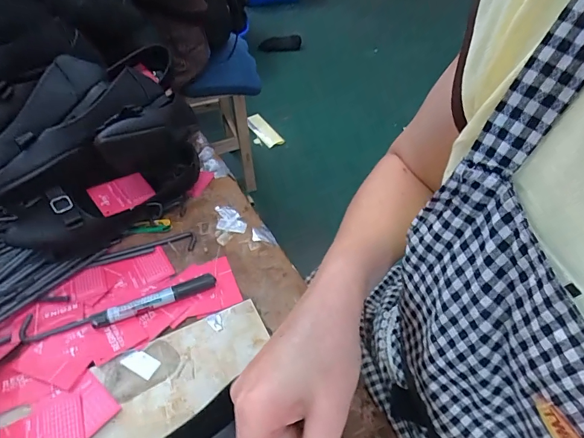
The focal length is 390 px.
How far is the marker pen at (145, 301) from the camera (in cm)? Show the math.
Opposite edges: (90, 324), (215, 278)
Real span across the line of sight ~ 15.1 cm
Apparent span = sqrt((215 - 90)**2 + (324 - 278)**2) = 133 px
Depth = focal length * real span / apparent span = 390 * 15.1 / 133 = 44.3 cm
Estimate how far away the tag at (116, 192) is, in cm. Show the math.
Opposite edges: (94, 204), (150, 185)
Real span across the line of sight ~ 7.9 cm
Apparent span = sqrt((150 - 94)**2 + (204 - 185)**2) = 59 px
Depth = focal length * real span / apparent span = 390 * 7.9 / 59 = 52.2 cm
